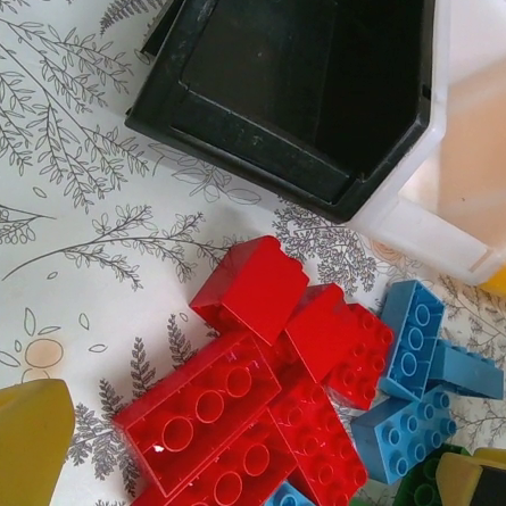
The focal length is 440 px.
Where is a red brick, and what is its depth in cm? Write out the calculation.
Position in the image: (245, 415)
Opposite edges: (139, 460), (266, 363)
Size in pixels = sqrt((266 - 139)**2 + (460 - 363)**2) = 160 px
True size ~ 6.3 cm
Depth = focal length * true size / size in pixels = 440 * 6.3 / 160 = 17.3 cm
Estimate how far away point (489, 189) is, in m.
0.300
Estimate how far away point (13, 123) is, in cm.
17.6
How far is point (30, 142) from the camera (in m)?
0.179
